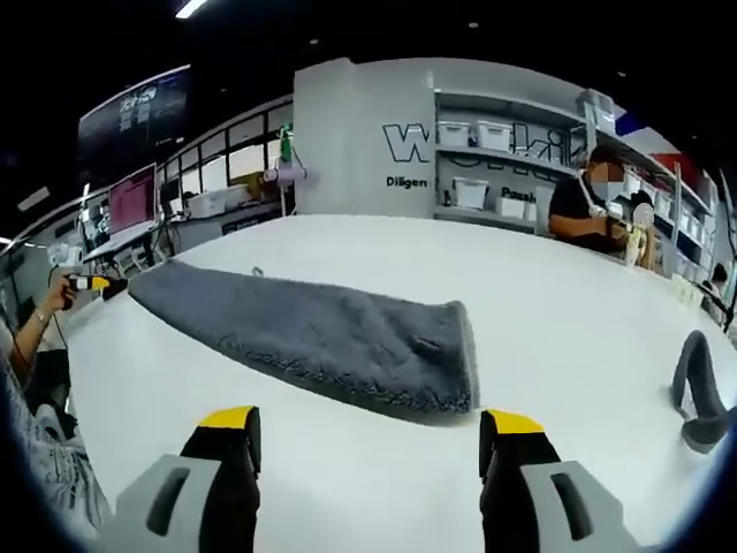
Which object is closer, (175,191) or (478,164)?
(478,164)

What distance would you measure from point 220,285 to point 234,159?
175.68 inches

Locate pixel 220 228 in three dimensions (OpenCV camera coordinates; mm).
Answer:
(-1417, -647, 1925)

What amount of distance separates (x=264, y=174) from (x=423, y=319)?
2397mm

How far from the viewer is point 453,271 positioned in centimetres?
43.9

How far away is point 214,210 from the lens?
1.950 metres

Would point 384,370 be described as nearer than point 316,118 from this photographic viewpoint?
Yes

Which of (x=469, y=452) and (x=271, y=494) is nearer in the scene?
(x=271, y=494)

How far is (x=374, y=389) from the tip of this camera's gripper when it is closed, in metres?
0.051

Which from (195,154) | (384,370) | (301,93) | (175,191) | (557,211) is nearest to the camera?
(384,370)

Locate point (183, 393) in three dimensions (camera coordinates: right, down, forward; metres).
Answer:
(-0.184, 0.095, 0.173)

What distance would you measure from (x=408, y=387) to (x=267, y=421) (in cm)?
11.5

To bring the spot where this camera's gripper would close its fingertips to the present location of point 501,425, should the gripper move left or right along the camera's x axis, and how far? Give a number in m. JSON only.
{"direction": "right", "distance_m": 0.043}

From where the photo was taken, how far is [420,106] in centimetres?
201.9

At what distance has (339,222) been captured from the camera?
93.8cm

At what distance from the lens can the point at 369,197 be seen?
267.2 cm

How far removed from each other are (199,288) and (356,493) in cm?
41.4

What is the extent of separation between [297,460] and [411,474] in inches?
3.07

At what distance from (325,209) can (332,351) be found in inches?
111.32

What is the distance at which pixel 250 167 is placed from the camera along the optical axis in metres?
3.367

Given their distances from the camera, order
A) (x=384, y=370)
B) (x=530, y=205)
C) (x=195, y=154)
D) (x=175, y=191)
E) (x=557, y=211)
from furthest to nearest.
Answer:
(x=195, y=154) > (x=175, y=191) > (x=530, y=205) > (x=557, y=211) > (x=384, y=370)

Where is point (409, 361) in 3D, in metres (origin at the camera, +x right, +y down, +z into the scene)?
(0.033, 0.055, 0.200)

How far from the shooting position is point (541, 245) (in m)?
0.691

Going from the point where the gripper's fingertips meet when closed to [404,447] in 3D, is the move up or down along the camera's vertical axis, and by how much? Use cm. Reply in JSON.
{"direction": "down", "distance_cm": 5.1}

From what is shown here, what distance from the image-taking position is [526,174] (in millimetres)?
1978

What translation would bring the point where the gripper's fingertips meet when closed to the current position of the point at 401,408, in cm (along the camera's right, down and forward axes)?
(1.3, 3.3, 5.0)

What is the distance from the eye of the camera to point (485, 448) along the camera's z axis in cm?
7.7
